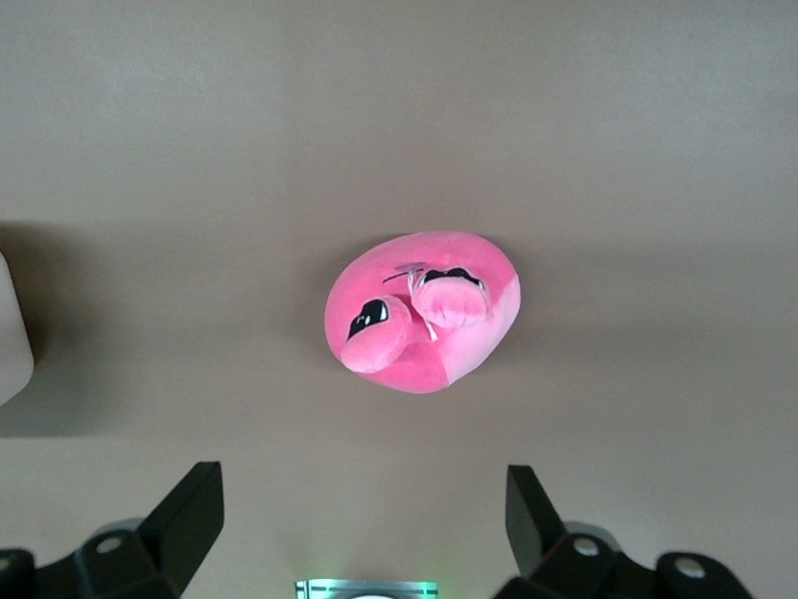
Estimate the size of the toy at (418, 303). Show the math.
True span ≈ 14.0 cm
Endpoints: (367, 252), (479, 364)
Span in pixels = √((479 − 367)² + (364 − 252)²) = 158 px
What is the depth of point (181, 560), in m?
0.12
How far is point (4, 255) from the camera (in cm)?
52.1
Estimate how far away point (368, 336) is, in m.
0.34
